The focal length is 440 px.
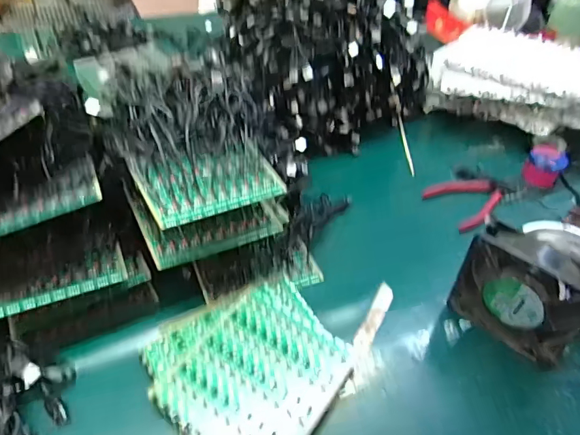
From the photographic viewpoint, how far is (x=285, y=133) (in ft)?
2.146

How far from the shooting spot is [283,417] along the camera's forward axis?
398 mm

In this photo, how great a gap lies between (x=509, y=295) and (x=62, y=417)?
1.464 feet

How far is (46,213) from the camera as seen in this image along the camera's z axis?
0.411m

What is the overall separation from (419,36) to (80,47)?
0.653 meters

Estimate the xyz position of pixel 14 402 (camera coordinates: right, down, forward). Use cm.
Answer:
(-24.9, 16.8, 40.1)

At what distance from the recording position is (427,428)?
0.418m

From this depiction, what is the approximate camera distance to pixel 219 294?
515mm

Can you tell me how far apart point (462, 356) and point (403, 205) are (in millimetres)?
254

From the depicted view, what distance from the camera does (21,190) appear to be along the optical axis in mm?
429

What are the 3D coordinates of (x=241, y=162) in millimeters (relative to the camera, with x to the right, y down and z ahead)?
(-54, -62, 492)

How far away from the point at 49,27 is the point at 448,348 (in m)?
1.014

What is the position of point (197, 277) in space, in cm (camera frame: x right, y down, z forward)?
(-11.0, 7.2, 52.5)

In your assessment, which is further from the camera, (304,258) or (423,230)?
(423,230)

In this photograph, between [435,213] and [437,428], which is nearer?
[437,428]

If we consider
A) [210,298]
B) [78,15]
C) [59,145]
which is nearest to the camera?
[59,145]

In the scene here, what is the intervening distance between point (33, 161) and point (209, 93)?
19.5 cm

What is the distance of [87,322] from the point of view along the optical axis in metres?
0.487

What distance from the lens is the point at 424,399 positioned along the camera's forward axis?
43.6cm

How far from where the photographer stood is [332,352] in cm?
44.7

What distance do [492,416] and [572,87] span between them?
0.548 metres

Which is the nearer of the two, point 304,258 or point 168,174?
point 168,174

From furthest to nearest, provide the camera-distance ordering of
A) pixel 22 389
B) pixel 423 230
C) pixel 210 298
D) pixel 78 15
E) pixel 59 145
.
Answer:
pixel 78 15 > pixel 423 230 > pixel 210 298 > pixel 59 145 > pixel 22 389
